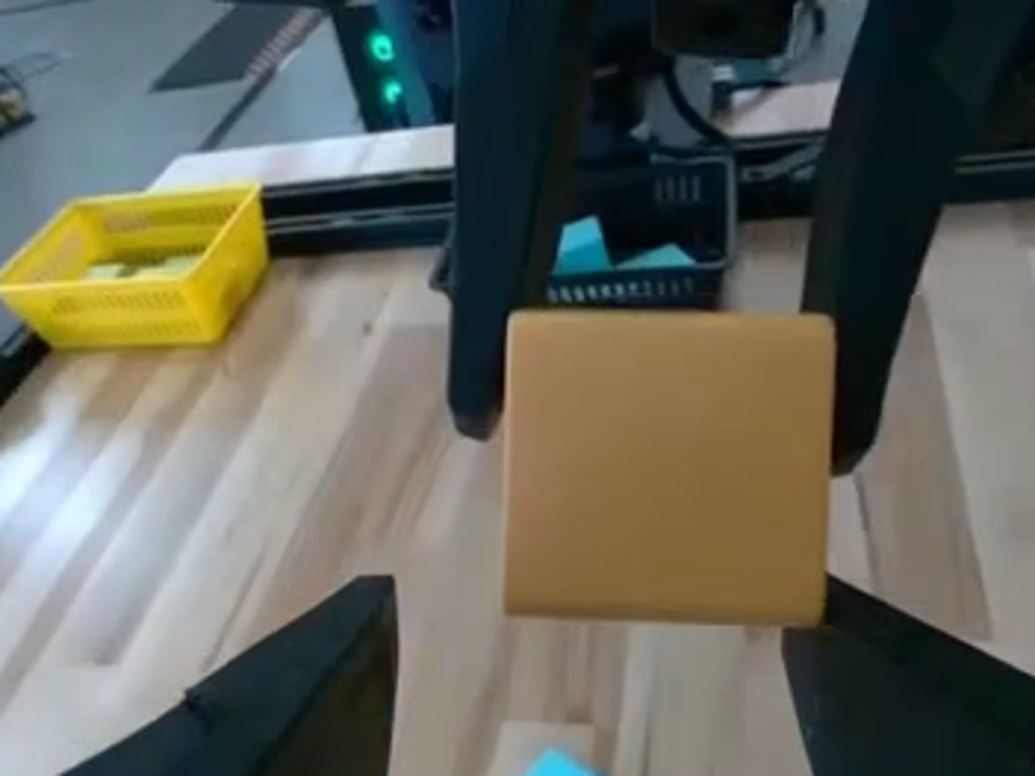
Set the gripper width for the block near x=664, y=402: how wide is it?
1.3 in or so.

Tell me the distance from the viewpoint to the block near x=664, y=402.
I'd say 3.9 in.

